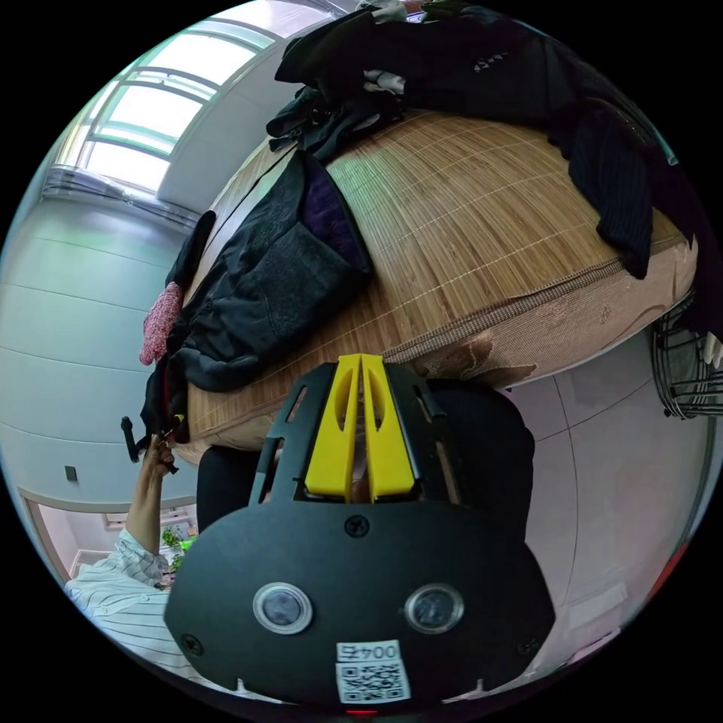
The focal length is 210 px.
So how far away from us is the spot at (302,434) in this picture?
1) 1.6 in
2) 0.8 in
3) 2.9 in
3) 2.9 in
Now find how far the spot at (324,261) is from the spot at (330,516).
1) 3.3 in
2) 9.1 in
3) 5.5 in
2) 9.1 in
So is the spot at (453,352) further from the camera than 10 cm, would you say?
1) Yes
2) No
1) Yes
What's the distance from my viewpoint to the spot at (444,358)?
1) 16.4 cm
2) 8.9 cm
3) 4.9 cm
1) 16.4 cm
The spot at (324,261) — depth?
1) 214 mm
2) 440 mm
1) 214 mm
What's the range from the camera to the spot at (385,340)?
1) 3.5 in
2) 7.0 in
2) 7.0 in
